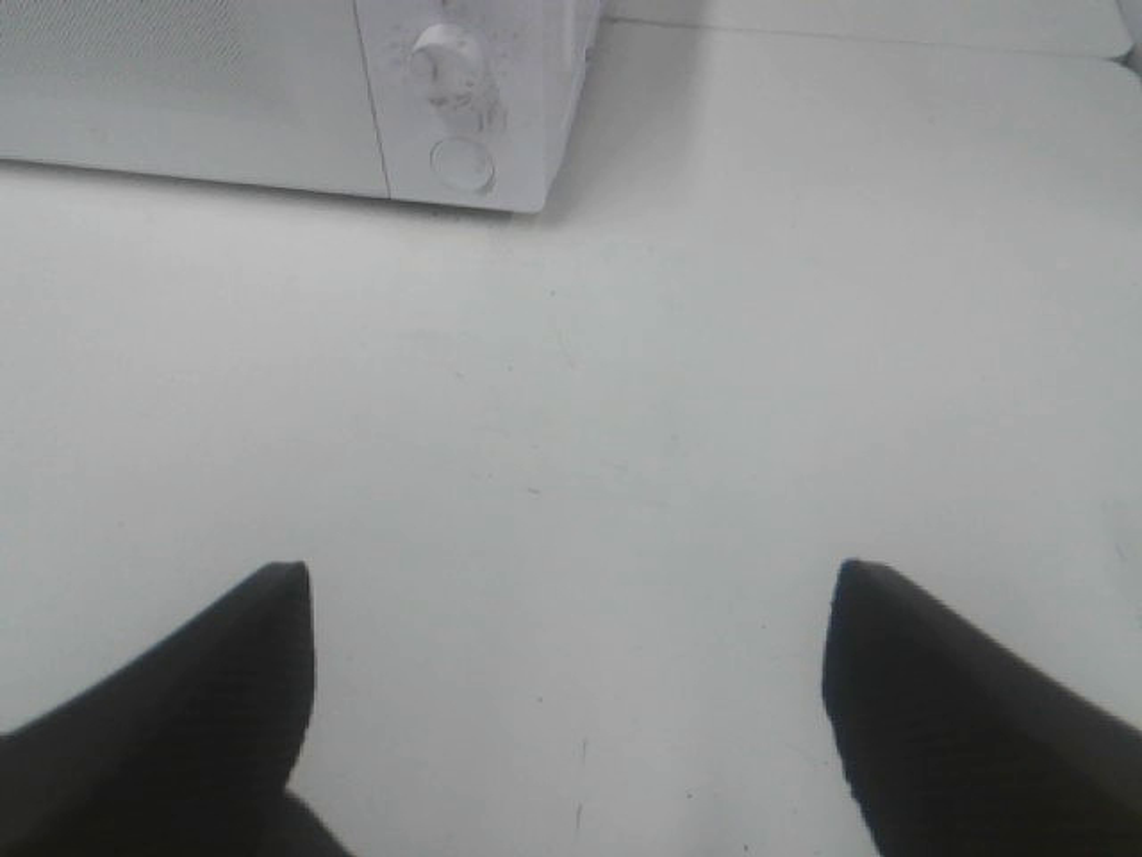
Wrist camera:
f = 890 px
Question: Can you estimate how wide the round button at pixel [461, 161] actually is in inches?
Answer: about 1.4 inches

